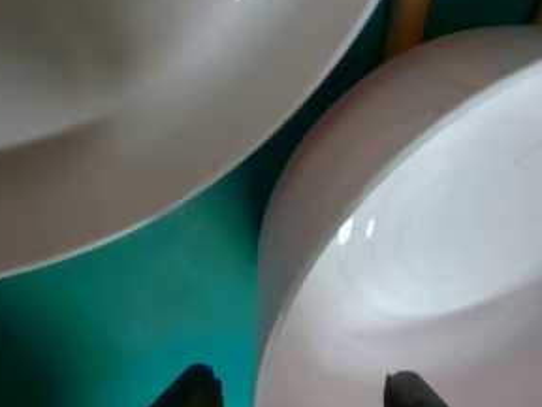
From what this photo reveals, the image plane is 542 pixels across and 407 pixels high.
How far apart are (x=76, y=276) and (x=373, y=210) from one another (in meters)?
0.069

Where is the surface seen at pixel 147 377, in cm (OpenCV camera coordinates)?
(-3.2, 4.5, 16.2)

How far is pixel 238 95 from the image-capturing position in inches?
4.37

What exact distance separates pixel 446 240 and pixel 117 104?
0.083m

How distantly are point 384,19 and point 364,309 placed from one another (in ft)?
0.230

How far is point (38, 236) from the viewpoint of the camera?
113 mm

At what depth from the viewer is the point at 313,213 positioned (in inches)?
3.93

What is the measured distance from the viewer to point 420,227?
5.65 inches

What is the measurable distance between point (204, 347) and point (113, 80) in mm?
76

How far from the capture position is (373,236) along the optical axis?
0.142m

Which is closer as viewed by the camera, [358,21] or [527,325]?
[358,21]

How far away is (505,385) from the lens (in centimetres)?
15.6

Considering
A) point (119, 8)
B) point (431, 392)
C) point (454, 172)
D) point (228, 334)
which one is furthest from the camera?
point (228, 334)

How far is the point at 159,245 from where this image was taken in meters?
0.142

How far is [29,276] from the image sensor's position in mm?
140

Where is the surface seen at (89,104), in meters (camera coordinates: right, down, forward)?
(-0.034, -0.019, 0.117)

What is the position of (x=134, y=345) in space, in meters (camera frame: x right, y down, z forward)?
(-0.034, 0.035, 0.155)

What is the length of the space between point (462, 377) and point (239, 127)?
0.095 metres

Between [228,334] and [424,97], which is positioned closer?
[424,97]

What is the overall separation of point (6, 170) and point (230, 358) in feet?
0.254

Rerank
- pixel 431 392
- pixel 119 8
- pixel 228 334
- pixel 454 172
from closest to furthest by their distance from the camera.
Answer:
pixel 431 392 < pixel 119 8 < pixel 454 172 < pixel 228 334

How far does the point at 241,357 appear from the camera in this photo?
0.540ft

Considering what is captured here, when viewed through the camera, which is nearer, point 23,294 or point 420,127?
point 420,127
